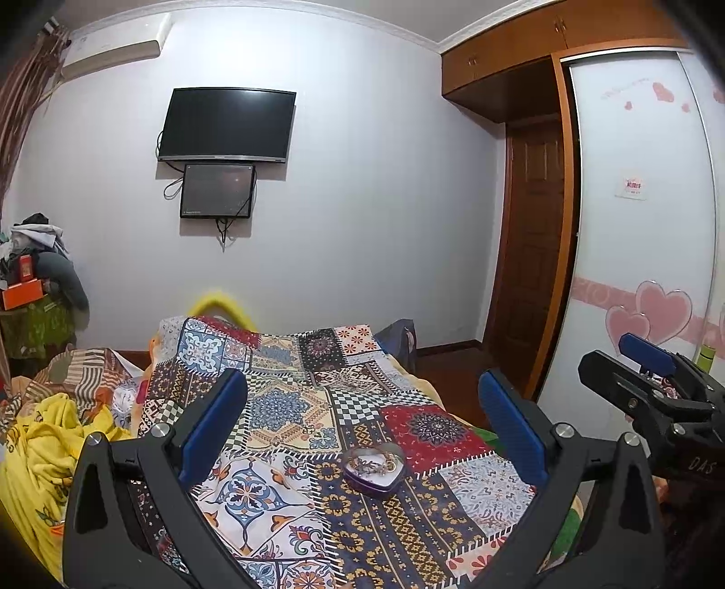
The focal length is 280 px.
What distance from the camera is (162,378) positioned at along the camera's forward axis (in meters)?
0.553

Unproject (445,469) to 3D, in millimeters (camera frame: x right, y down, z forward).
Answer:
(128, 280, 362)

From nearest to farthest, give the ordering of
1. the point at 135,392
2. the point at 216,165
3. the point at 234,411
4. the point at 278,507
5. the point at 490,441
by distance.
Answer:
the point at 234,411 → the point at 278,507 → the point at 490,441 → the point at 135,392 → the point at 216,165

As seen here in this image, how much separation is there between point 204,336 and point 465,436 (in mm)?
712

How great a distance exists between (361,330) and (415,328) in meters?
1.092

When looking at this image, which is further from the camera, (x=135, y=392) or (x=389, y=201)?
(x=389, y=201)

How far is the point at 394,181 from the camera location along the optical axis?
1.683 metres

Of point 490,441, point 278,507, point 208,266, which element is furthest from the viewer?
point 208,266

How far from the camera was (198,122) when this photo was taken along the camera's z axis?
3.528 feet

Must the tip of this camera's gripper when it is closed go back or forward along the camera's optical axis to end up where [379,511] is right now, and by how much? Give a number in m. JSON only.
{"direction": "forward", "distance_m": 0.163}

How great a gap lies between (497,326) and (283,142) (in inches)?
80.87

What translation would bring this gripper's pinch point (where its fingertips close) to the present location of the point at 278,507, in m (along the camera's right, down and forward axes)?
(-0.112, 0.249, 0.142)

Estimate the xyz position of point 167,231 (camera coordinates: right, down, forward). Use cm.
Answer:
(-107.1, -33.3, 121.6)

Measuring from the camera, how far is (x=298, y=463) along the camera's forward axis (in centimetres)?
37.7

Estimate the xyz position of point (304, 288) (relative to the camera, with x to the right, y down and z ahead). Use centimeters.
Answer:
(-35.0, -2.1, 162.2)

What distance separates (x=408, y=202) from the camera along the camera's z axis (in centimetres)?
175.9

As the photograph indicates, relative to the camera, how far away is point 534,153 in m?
1.645

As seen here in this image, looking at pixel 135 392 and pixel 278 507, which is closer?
pixel 278 507

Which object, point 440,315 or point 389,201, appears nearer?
point 389,201

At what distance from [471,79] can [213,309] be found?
2.179m

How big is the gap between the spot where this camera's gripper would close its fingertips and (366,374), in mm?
722

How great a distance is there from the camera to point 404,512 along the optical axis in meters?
0.292

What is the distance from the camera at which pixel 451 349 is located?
2.252 meters

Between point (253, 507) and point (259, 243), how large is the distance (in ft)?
4.555

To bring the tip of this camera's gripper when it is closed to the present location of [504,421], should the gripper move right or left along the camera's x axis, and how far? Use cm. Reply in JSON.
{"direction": "right", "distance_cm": 5.1}

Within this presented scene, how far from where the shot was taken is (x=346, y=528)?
26.4 cm

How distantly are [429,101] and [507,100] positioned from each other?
0.585 metres
